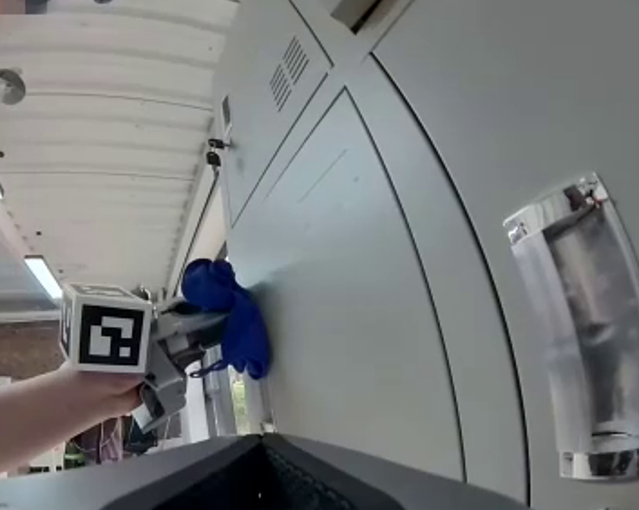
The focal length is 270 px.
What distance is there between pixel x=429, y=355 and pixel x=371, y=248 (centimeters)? 7.1 cm.
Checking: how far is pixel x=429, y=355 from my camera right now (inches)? 5.2 in.
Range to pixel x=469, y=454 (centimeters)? 10.4 cm.
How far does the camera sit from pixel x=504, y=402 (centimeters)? 9.9 cm.
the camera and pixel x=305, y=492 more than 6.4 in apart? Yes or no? No.
